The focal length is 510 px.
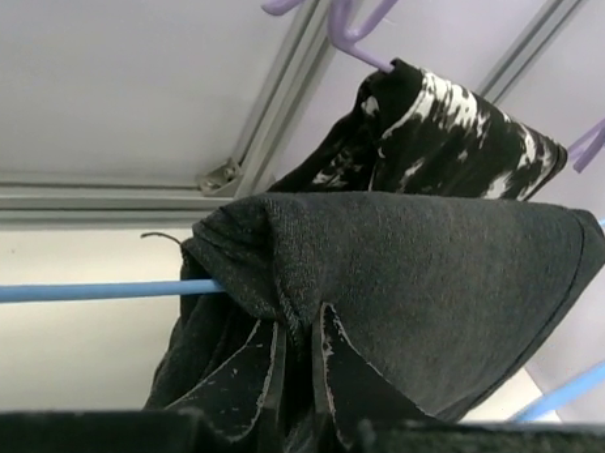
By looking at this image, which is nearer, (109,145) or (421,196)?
(421,196)

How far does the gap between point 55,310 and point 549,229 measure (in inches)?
15.13

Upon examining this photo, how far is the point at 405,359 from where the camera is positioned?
167mm

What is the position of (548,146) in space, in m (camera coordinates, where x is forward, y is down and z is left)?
(0.414, -0.065, -0.200)

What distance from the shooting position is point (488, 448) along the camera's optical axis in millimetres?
32

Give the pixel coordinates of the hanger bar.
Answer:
[41, 291]

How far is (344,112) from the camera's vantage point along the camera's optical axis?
66.0 centimetres

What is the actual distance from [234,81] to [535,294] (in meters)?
0.425

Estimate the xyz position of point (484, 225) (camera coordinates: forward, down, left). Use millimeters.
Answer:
(186, 0, -66)

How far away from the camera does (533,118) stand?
710 millimetres

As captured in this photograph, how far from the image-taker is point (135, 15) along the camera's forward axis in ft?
1.484

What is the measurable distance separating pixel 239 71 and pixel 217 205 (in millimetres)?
169

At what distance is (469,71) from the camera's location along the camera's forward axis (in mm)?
703

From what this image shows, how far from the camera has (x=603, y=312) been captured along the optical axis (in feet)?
2.095

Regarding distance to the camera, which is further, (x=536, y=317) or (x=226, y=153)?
(x=226, y=153)

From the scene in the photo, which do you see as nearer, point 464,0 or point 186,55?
point 186,55

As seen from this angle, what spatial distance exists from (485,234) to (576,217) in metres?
0.078

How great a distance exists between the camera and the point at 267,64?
56.1 cm

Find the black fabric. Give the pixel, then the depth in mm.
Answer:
(446, 282), 170 mm
